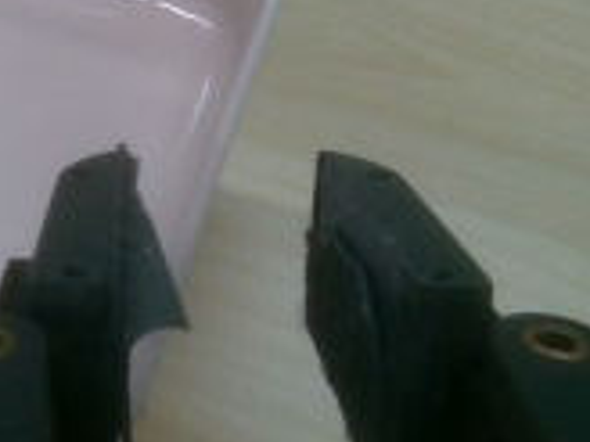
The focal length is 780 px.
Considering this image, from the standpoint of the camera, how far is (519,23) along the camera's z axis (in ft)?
0.873

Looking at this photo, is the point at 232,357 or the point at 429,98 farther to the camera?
the point at 429,98

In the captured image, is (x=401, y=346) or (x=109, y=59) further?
(x=109, y=59)

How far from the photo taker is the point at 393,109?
25.2 cm

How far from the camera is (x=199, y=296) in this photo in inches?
8.89

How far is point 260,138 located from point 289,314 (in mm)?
55

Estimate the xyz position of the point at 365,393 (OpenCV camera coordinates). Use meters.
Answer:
(0.007, 0.018, 0.086)

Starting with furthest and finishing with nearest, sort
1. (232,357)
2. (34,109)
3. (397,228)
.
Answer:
(232,357), (34,109), (397,228)

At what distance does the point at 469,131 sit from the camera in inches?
9.94

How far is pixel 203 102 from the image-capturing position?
0.196 meters

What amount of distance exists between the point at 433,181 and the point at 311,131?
3.9 centimetres

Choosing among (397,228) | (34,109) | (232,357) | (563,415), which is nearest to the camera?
(563,415)

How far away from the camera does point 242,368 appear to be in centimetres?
22.3

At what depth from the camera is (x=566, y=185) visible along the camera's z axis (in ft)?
0.825

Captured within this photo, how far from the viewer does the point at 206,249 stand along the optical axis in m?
0.230

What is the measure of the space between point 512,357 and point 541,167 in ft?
0.617

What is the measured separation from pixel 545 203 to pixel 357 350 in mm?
175

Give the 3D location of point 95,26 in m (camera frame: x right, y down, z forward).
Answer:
(-0.052, -0.051, 0.198)

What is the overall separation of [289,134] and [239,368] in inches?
2.86

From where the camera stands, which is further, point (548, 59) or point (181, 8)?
point (548, 59)

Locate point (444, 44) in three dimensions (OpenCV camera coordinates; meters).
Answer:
(0.047, -0.057, 0.261)

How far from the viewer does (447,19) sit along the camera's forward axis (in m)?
0.263
